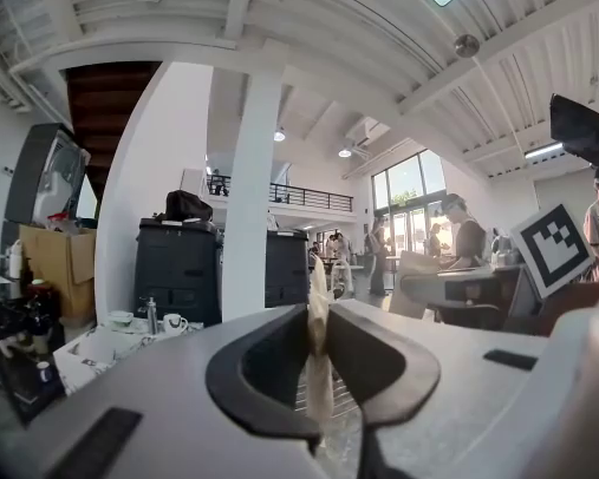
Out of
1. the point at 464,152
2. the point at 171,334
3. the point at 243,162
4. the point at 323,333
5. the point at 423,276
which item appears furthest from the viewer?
the point at 464,152

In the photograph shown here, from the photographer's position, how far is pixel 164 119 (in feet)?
3.885

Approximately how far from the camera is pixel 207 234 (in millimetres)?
1132

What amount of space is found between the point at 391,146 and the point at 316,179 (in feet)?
10.407

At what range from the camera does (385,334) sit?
6.8 centimetres

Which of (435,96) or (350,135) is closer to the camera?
(435,96)

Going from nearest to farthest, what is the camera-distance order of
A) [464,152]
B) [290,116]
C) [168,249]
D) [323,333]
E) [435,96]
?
[323,333]
[168,249]
[435,96]
[464,152]
[290,116]

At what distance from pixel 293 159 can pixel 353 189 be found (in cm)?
289.8

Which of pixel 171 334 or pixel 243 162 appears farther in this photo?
pixel 243 162

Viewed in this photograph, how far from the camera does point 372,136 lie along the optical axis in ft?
17.764

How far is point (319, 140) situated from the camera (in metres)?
6.427

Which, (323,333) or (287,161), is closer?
(323,333)

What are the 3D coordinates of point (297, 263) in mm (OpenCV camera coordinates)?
(-20, 194, 1427)

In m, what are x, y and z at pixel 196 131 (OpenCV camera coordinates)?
(-1.594, -1.584, 2.239)

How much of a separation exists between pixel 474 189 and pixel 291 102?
19.527ft

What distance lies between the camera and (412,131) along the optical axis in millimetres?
1688

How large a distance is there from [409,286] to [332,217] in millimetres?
7034

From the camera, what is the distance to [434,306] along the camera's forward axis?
0.510 feet

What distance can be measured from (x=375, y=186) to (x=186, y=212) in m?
7.125

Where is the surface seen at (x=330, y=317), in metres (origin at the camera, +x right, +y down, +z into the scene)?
(0.017, 0.047, 0.101)

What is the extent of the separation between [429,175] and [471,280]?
6.249 metres

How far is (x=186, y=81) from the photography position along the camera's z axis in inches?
50.64

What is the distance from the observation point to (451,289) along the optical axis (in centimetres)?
13.3
